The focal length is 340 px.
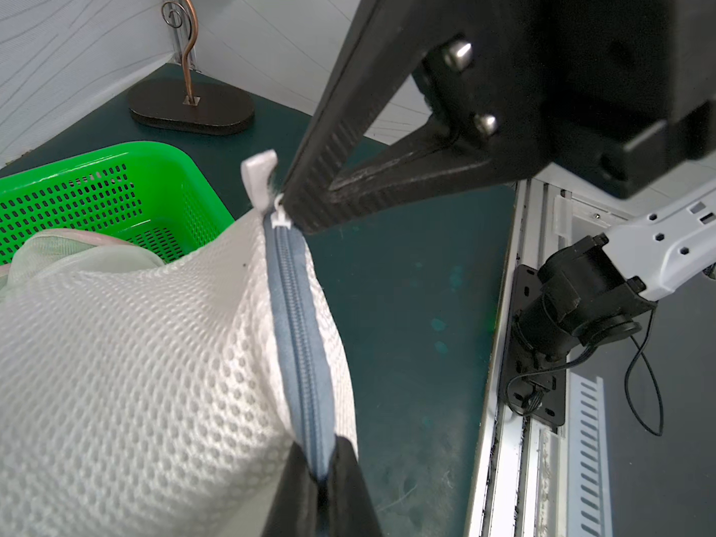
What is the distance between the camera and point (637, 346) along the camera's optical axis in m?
0.482

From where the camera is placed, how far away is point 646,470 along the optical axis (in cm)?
40.0

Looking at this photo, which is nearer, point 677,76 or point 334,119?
point 677,76

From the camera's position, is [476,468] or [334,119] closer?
[334,119]

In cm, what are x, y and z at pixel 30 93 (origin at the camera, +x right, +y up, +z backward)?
(-49.6, 24.8, -46.1)

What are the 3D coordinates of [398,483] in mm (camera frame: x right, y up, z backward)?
(37, -196, -340)

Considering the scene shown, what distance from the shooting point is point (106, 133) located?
1.706ft

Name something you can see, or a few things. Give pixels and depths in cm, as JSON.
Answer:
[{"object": "grey zipper", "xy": [298, 339], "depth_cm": 9.2}]

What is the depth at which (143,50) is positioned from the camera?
61.8cm

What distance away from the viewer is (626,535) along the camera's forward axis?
361 mm

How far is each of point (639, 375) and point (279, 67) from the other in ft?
2.385

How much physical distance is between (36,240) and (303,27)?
0.511m

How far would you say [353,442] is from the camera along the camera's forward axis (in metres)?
0.099

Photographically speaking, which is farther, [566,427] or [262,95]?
[262,95]

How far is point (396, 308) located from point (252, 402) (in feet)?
1.164

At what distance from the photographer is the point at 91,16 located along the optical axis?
506 mm

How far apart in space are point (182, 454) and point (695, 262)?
390mm

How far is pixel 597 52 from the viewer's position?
0.080 m
